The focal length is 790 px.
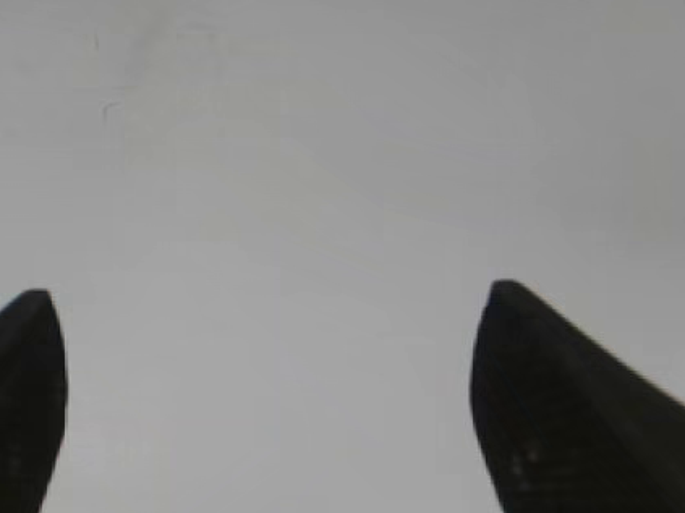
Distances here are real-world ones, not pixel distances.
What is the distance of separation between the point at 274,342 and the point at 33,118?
176 millimetres

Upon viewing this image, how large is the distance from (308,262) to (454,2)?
0.21 meters

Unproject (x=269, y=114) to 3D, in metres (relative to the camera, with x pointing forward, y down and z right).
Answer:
(0.420, -0.076, -0.039)

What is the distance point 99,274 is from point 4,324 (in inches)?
10.28

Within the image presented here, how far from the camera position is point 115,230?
0.37 metres

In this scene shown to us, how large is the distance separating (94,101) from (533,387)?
0.36 meters

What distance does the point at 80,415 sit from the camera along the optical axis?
0.32m

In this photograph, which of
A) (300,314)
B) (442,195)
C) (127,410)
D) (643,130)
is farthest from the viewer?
(643,130)

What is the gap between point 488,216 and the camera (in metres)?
0.40

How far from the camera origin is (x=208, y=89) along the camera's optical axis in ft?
1.39

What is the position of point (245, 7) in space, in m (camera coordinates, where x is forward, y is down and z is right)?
(0.462, -0.149, -0.058)

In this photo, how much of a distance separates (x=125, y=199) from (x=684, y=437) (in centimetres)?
32.8

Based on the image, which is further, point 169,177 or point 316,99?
point 316,99

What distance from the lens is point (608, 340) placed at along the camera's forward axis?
0.37m

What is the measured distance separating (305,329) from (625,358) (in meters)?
0.14

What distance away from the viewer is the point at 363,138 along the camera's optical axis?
41.8 cm

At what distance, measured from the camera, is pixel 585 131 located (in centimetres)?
44.1

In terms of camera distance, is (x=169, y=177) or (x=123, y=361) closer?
(x=123, y=361)

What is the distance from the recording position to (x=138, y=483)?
0.31m

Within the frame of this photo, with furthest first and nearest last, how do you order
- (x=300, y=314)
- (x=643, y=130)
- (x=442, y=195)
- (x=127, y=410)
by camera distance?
(x=643, y=130) > (x=442, y=195) > (x=300, y=314) > (x=127, y=410)

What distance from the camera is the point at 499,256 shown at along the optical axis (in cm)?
38.8

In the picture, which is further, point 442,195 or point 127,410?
point 442,195

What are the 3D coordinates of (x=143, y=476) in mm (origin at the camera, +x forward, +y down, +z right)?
(312, 85, -77)
